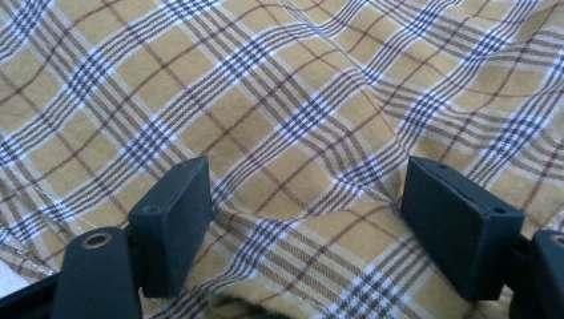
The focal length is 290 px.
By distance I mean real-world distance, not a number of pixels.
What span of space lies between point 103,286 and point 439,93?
0.174 m

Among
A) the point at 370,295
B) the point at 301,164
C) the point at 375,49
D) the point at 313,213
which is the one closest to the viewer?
the point at 370,295

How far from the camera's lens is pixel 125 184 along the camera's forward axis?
0.137m

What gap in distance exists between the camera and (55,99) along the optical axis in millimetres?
156

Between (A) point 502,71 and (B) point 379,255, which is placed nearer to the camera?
(B) point 379,255

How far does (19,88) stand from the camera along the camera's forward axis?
159 mm

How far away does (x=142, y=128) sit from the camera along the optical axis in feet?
0.471

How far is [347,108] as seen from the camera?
0.487 ft

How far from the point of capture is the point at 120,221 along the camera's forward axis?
11.6 cm

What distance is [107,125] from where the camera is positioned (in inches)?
5.82

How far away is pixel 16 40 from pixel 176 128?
0.110 meters

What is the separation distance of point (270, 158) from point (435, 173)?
0.076 metres

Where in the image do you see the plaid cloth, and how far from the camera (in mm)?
(266, 100), 147 mm

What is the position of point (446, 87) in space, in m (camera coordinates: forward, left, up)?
(0.164, -0.094, 0.041)

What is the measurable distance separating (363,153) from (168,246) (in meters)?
0.092

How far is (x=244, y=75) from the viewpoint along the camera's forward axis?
0.148 meters

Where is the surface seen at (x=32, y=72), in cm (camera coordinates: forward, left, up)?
(15.9, 13.8, 4.8)

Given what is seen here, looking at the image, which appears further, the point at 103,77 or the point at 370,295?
the point at 103,77
